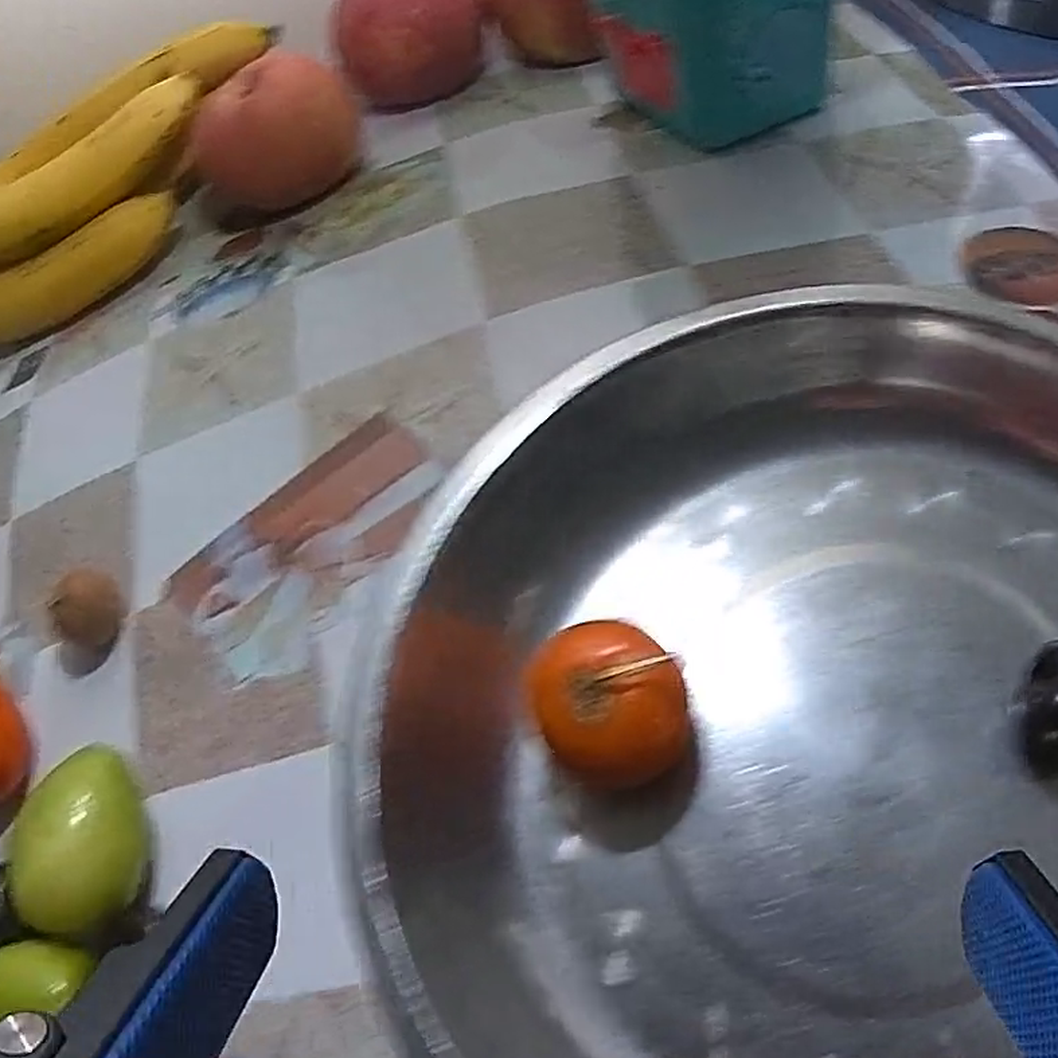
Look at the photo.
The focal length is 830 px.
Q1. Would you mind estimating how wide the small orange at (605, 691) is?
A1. 3.1 cm

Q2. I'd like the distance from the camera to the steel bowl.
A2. 16.7 cm

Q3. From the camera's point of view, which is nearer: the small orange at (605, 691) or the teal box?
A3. The small orange

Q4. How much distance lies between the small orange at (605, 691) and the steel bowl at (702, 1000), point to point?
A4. 7.2 cm

